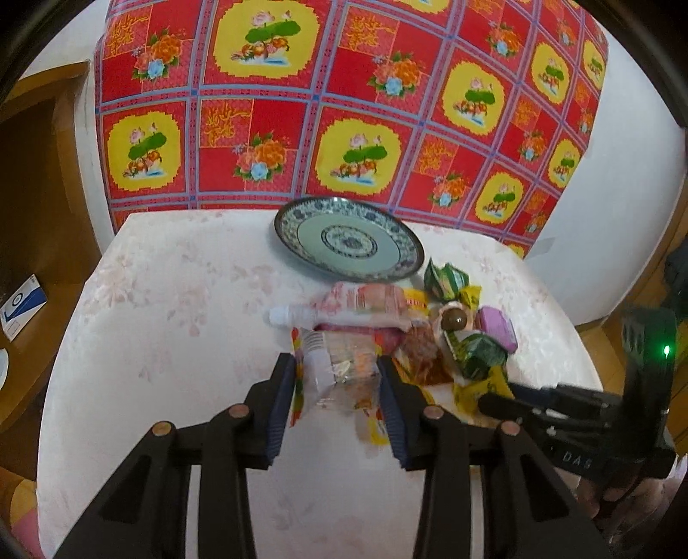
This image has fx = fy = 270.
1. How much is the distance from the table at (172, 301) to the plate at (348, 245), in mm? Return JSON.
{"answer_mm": 195}
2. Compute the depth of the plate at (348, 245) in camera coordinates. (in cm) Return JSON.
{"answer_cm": 29.7}
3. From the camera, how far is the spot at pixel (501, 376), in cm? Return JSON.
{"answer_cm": 17.3}
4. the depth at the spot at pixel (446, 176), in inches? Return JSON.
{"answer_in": 14.2}
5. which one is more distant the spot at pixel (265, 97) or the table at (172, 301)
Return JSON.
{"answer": "spot at pixel (265, 97)"}
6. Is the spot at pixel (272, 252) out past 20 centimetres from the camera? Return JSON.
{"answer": true}
